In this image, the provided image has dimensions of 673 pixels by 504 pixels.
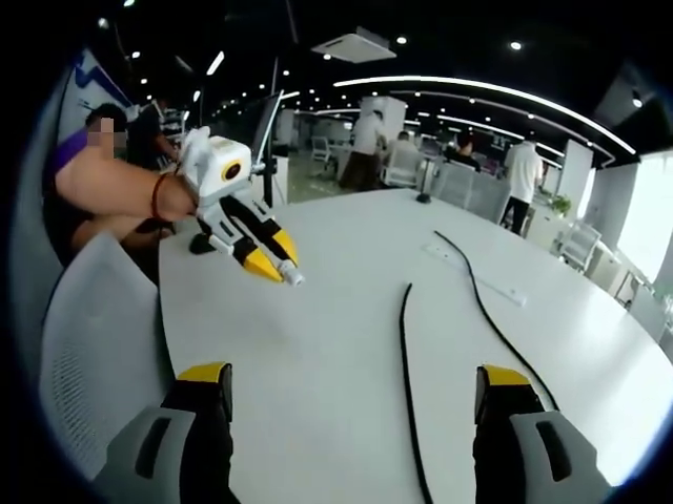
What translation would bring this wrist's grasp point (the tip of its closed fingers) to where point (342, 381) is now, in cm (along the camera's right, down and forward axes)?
(-0.8, 8.1, 11.1)

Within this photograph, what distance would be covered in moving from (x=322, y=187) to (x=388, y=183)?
57.42 inches

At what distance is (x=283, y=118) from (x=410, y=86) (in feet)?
10.854

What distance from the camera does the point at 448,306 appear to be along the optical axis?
1.221 ft

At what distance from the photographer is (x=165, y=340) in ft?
0.820

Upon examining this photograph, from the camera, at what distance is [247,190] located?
262mm

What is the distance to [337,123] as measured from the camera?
4.830 m

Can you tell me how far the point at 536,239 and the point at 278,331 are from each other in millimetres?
3530

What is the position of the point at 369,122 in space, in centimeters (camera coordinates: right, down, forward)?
(40.8, -237.7, 327.4)

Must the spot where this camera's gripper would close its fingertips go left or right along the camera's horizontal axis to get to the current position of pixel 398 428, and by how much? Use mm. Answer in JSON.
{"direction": "right", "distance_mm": 52}

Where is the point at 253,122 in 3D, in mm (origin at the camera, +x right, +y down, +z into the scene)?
(-326, -494, 633)

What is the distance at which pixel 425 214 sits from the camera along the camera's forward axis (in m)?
0.808

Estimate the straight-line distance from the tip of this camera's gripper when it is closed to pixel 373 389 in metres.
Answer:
0.141

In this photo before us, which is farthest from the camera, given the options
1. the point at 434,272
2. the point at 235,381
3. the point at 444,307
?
the point at 434,272

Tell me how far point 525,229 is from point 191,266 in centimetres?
357.6

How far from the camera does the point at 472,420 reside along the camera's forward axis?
0.610 feet

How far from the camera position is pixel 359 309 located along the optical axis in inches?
13.71

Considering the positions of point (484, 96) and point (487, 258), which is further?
point (484, 96)

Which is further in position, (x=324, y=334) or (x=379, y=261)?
(x=379, y=261)

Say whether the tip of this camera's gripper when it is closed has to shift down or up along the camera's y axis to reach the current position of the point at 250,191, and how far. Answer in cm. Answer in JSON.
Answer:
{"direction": "up", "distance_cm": 15.3}

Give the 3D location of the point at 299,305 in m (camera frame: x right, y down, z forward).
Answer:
(-0.073, 0.069, 0.342)

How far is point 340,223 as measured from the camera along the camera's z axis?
0.639m

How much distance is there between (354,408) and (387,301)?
7.80 inches

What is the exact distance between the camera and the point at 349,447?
0.166 metres

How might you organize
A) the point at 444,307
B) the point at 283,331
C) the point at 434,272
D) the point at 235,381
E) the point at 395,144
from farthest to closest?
the point at 395,144
the point at 434,272
the point at 444,307
the point at 283,331
the point at 235,381

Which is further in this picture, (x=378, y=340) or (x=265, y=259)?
(x=378, y=340)

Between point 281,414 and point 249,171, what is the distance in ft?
0.926
